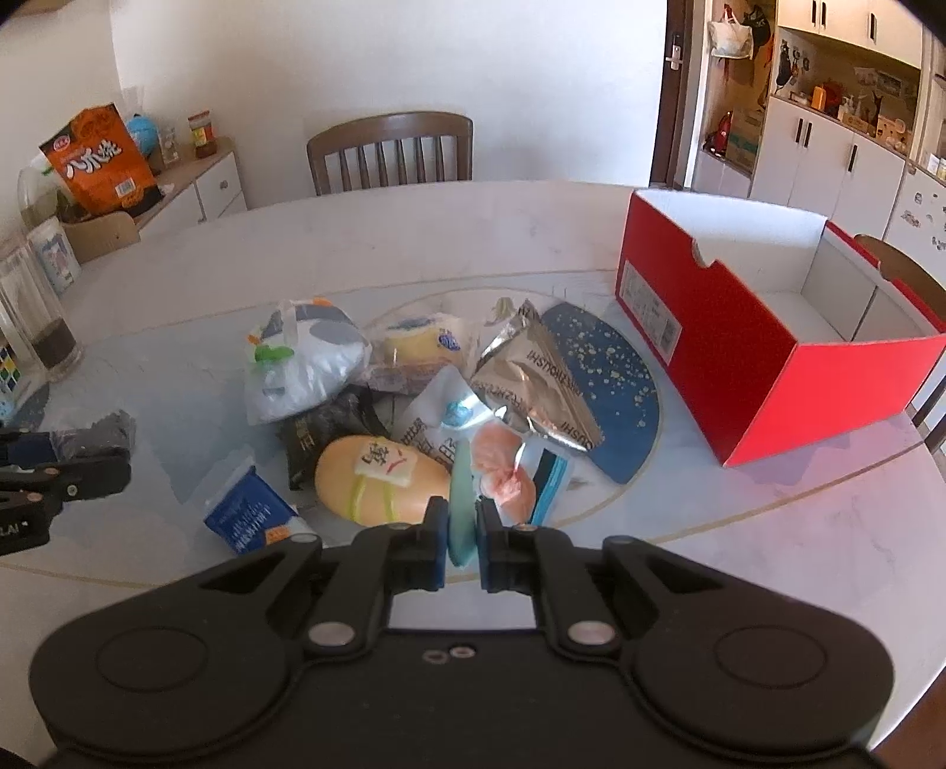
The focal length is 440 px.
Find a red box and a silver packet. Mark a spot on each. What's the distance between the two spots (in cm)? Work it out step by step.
Red box: pixel (776, 326), depth ~ 18.1 cm
Silver packet: pixel (524, 380), depth ~ 23.0 cm
Gap in the image plane ~ 13.0 cm
Depth gap = 23.0 - 18.1 = 4.9 cm
Total distance = sqrt(gap in the image plane**2 + depth gap**2) = sqrt(13.0**2 + 4.9**2) = 13.9 cm
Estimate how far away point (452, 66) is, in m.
0.883
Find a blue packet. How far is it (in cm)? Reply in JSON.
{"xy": [251, 516], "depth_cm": 20.4}
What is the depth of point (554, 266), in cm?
40.2
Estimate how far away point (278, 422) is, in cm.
27.7
